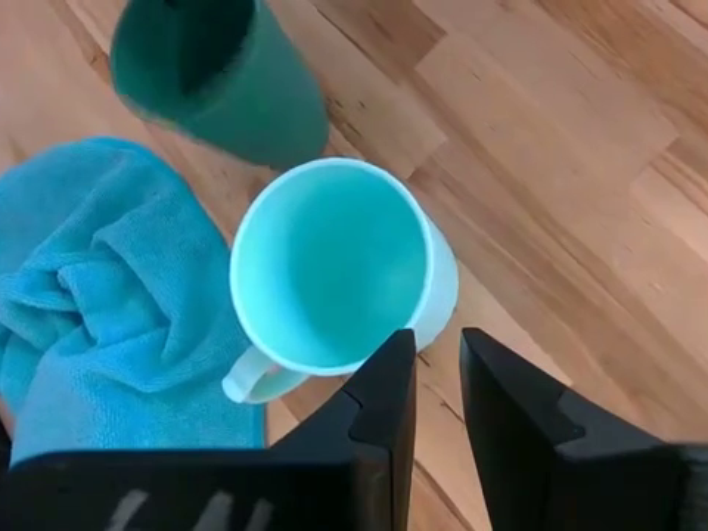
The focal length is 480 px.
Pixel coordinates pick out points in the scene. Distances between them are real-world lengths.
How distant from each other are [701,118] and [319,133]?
0.208m

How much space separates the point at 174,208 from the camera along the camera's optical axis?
12.86 inches

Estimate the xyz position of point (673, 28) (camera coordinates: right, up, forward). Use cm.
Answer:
(17.2, 12.7, 24.1)

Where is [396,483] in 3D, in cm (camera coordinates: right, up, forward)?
(0.6, -2.8, 6.2)

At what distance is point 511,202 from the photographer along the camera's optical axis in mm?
258

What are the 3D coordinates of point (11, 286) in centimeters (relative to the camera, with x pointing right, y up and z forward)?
(-21.5, -1.4, 31.9)

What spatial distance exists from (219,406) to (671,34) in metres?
0.330

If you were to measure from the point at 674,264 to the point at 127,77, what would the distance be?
280 millimetres

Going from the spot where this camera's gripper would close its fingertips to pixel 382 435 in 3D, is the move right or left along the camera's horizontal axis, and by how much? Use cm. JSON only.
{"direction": "left", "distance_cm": 1.7}

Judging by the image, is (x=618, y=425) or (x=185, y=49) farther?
(x=185, y=49)

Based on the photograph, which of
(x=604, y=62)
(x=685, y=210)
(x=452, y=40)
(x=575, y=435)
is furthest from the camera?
(x=452, y=40)

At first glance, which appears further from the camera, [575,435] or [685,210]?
[685,210]

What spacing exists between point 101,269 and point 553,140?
287 mm

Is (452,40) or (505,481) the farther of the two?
(452,40)

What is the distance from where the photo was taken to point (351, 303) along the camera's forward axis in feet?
0.917

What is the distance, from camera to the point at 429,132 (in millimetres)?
281

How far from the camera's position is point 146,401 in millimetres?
299

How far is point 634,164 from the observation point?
0.238m

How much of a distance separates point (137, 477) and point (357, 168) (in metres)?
0.165

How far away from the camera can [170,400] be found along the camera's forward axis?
0.300 m

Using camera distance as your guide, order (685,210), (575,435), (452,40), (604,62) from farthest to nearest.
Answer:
(452,40), (604,62), (685,210), (575,435)

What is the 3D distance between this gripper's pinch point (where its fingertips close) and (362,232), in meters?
0.157

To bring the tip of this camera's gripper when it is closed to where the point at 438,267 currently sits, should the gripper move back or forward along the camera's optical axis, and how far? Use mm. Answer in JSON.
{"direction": "forward", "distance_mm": 85}

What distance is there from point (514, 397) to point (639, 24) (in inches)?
10.57

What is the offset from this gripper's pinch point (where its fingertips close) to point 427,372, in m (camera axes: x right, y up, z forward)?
(0.021, -0.040, 0.154)

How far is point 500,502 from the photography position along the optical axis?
3.01 inches

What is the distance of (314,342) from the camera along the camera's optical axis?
0.233m
